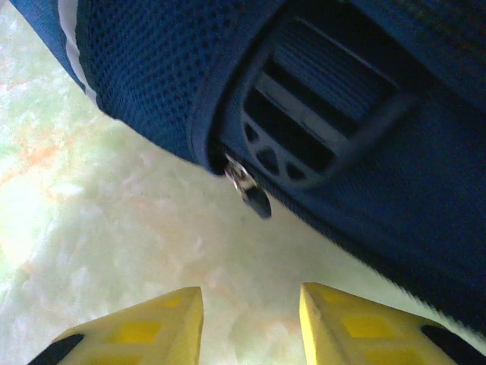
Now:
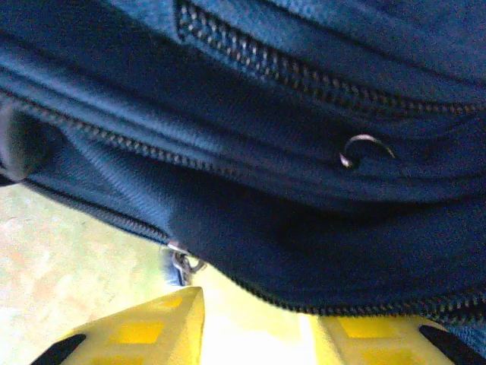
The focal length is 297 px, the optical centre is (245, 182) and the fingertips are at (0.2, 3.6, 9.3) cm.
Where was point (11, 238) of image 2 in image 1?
[162, 213]
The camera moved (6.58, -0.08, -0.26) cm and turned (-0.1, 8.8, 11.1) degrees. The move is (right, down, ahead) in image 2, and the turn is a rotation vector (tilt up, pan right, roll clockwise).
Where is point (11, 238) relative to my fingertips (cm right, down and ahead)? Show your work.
Match in image 1: (162, 213)
Lens distortion: small
Corrected for the turn = (162, 213) rotated by (0.1, -8.8, -11.1) degrees = (119, 235)
Parallax in x = 119 − 11 = 108 px
Pixels from centre = 119 − 245 = -126 px
Depth = (focal length × move right − pixels from centre × move ahead) / parallax = (297 × 6.58 − (-126) × (-0.26)) / 108 = (1954.26 − 32.76) / 108 = 1921.5 / 108 = 17.8 cm
Right of the camera ≈ -14.3 cm
Down from the camera ≈ 3.4 cm
Offset = (right, down, depth) − fingertips = (-14.3, 3.4, 17.8) − (0.2, 3.6, 9.3) = (-14.5, -0.2, 8.5) cm
Is that point where the fingertips would close? no
